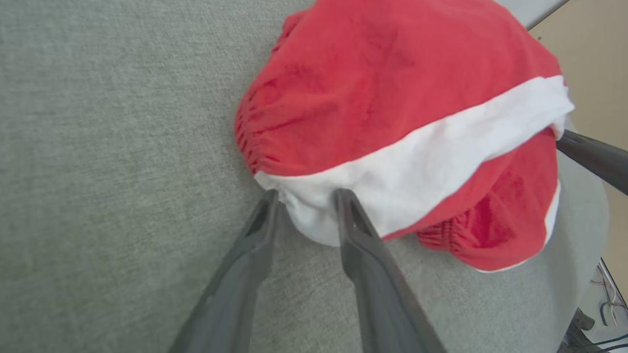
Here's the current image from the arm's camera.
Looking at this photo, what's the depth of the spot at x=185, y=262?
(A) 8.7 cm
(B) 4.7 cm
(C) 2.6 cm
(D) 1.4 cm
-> A
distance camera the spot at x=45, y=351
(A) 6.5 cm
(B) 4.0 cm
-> A
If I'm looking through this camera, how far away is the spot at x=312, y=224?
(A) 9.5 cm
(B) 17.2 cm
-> A
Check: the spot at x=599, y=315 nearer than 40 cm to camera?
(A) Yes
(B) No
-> B
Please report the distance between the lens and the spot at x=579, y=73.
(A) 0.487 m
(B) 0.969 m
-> B
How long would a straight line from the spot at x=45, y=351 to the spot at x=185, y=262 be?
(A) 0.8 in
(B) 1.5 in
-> B
